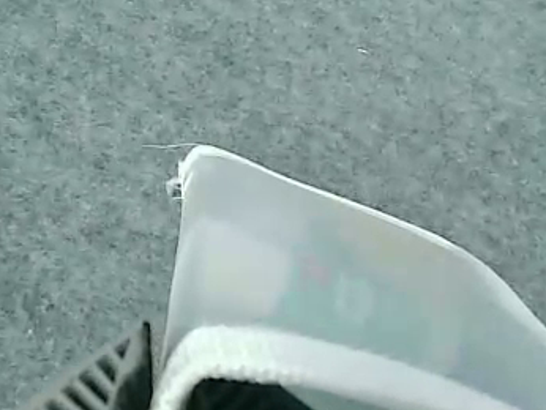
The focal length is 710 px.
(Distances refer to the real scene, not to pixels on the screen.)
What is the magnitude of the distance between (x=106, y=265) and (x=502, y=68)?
265mm

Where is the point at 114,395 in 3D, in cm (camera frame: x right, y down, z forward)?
(-2.5, 3.0, 11.0)

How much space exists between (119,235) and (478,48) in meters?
0.249

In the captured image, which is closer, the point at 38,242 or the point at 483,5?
the point at 38,242

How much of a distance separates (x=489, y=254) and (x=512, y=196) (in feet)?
0.136

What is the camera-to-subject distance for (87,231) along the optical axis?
1.043 feet

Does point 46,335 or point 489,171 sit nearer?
point 46,335

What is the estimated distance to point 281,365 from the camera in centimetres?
11.4

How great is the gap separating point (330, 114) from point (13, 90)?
162 millimetres

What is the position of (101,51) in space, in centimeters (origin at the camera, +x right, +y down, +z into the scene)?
(-8.8, -7.9, 36.9)

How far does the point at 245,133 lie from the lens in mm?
367

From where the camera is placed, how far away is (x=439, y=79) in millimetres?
420

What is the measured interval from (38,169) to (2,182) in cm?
1.7

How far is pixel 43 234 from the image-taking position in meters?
0.312

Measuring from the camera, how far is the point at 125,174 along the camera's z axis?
0.337m

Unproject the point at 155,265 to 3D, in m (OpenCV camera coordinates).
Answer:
(-0.053, 0.027, 0.318)

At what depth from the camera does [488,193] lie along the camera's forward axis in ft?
1.276

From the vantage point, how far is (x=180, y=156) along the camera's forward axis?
350mm

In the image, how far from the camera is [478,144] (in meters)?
0.404

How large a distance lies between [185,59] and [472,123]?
0.163 meters
